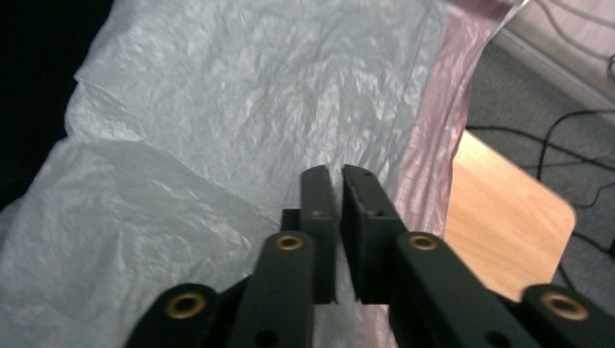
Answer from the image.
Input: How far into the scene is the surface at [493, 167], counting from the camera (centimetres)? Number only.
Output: 45.0
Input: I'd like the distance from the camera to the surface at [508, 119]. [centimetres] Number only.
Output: 129.6
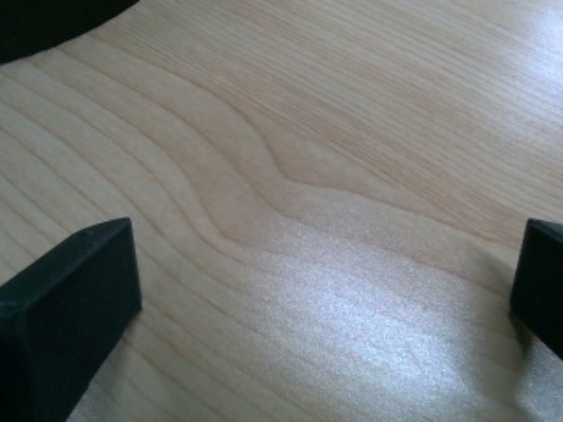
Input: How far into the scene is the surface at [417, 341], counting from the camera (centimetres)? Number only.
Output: 9.3
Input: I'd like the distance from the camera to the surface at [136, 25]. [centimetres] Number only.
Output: 14.4
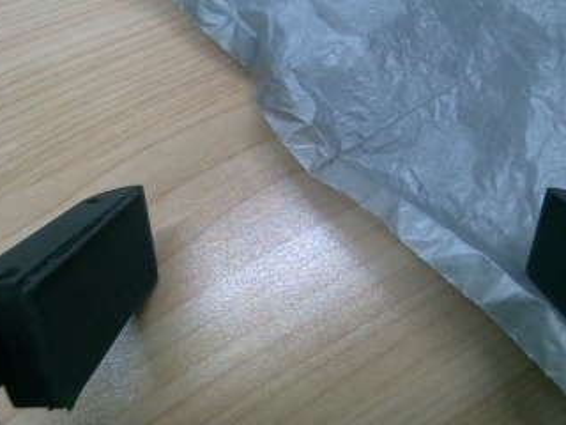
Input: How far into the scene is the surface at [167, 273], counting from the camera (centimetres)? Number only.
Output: 9.8
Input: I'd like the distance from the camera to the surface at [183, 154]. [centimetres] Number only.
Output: 11.1
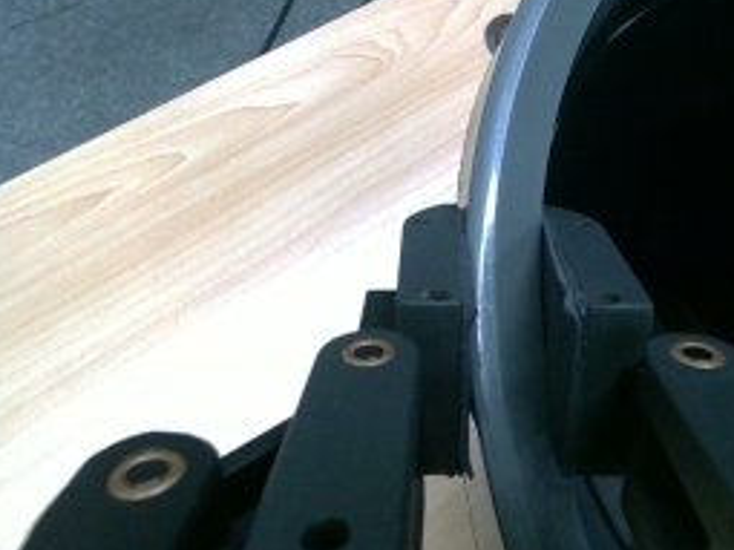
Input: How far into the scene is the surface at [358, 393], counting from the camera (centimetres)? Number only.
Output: 7.0
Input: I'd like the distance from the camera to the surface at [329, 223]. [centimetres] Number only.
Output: 42.6
